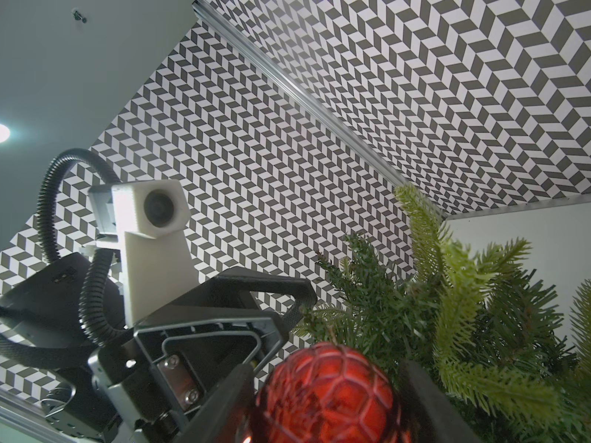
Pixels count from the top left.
the patterned red ornament at [324, 392] distance to camera: 7 centimetres
the spot at pixel [140, 419] distance from viewpoint: 14 centimetres
farther item, the spot at pixel [567, 115] vs the spot at pixel [413, 376]: The spot at pixel [567, 115]
the spot at pixel [232, 117] depth estimate: 73 centimetres
